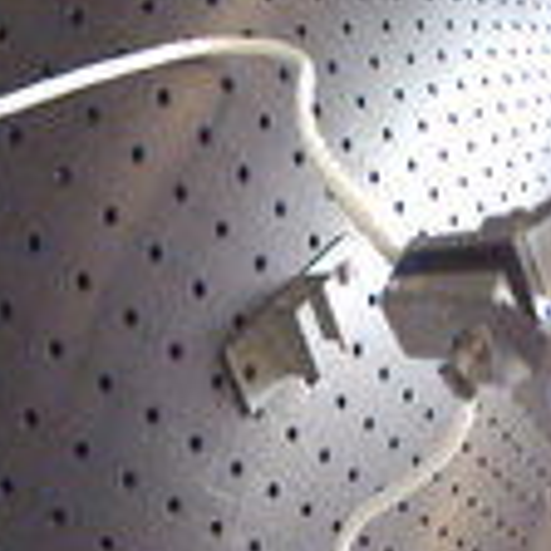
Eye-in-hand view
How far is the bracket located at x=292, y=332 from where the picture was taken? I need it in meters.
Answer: It's 0.245 meters away.
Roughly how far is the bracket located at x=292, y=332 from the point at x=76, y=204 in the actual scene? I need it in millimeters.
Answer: My estimate is 109 millimeters.
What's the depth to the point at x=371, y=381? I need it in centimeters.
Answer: Roughly 30.0 centimeters.
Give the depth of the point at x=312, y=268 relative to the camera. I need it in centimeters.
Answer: Somewhere near 27.3 centimeters.
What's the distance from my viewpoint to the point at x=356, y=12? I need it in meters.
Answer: 0.299 meters.
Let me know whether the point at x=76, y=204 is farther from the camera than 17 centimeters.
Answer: yes
